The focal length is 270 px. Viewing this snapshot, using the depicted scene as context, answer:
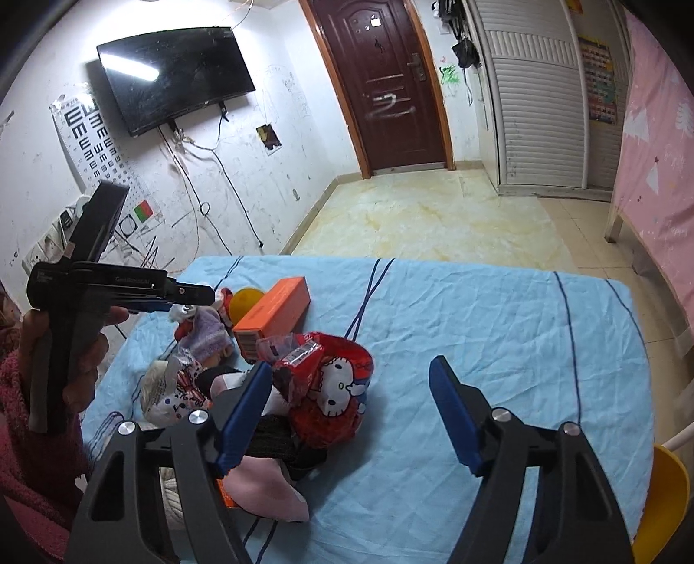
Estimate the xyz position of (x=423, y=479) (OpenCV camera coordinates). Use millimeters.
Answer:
(41, 100, 116)

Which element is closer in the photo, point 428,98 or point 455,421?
point 455,421

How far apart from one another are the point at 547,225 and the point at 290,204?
69.93 inches

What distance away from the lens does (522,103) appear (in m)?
1.100

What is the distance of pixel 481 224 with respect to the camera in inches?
58.33

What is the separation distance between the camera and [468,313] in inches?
7.22

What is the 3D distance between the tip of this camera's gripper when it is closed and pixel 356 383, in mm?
16

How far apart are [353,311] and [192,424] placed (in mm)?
166

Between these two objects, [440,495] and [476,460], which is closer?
[476,460]

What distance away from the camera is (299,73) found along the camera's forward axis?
1.756 metres

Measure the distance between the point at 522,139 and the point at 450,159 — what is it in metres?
0.870

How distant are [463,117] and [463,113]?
39 millimetres

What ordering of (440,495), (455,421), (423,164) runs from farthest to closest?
(423,164)
(440,495)
(455,421)

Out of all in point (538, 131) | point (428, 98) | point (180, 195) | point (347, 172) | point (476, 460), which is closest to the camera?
point (476, 460)

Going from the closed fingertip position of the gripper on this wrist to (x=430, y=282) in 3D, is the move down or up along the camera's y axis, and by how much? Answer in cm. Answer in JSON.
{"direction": "up", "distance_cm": 4.8}

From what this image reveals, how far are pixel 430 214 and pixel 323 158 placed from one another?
4.129 ft

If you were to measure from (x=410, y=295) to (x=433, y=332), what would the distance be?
0.135 ft

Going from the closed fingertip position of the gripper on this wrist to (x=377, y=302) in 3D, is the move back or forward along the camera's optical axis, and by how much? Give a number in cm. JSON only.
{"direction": "forward", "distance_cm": 9.0}

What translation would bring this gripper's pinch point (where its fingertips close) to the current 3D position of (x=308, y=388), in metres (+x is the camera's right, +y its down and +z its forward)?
(-0.022, 0.013, 0.005)

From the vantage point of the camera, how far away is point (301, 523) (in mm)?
111

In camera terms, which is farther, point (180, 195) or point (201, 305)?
point (180, 195)

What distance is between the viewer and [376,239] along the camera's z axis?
1.665 m

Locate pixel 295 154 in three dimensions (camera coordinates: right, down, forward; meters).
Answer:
(-0.419, -1.124, 1.873)

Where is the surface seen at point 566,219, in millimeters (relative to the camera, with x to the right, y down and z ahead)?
(1449, -507, 1275)

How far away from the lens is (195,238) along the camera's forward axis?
1088mm

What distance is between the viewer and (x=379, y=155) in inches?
91.26

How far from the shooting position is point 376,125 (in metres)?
2.088
